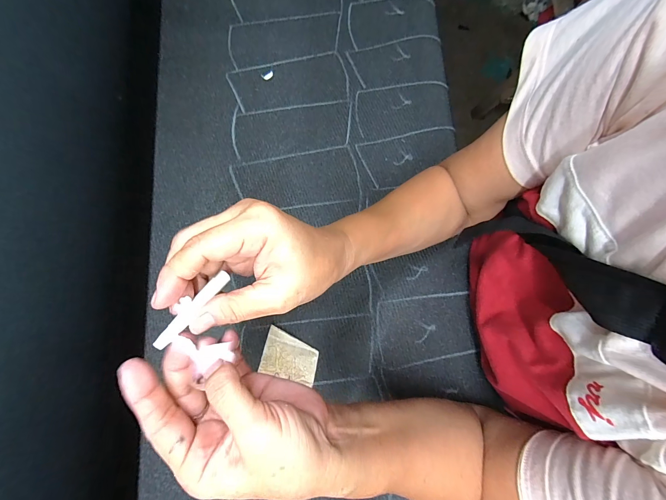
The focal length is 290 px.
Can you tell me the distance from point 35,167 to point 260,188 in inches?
19.29

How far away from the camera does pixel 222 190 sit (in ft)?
1.314

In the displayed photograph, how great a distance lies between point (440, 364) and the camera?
35.2 cm

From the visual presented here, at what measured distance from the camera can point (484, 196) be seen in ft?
0.945

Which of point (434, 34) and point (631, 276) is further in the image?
point (434, 34)

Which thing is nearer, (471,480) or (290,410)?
(290,410)

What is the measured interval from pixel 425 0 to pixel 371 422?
0.568 meters

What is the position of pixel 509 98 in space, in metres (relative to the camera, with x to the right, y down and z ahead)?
(0.632, -0.541, 1.057)

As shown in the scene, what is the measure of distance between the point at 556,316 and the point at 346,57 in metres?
0.424

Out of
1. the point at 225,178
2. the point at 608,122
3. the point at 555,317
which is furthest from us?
the point at 225,178

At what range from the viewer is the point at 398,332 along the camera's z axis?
35.1 cm

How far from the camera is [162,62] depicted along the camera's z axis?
43.2cm

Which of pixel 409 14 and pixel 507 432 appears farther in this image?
pixel 409 14

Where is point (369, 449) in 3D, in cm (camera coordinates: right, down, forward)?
(2.5, 13.3, 19.7)

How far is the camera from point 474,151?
27.9 cm

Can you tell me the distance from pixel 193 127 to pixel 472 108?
3.927 ft

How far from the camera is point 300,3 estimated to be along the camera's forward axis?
1.480 ft

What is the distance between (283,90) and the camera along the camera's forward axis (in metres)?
0.424

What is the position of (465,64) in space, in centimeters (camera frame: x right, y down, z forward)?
(57.7, -81.1, 128.9)

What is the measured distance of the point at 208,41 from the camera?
0.448 m

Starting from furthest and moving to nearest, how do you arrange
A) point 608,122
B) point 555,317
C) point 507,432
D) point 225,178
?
point 225,178 > point 507,432 > point 555,317 > point 608,122

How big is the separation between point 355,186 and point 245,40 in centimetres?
28.1

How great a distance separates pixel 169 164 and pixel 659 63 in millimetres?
466
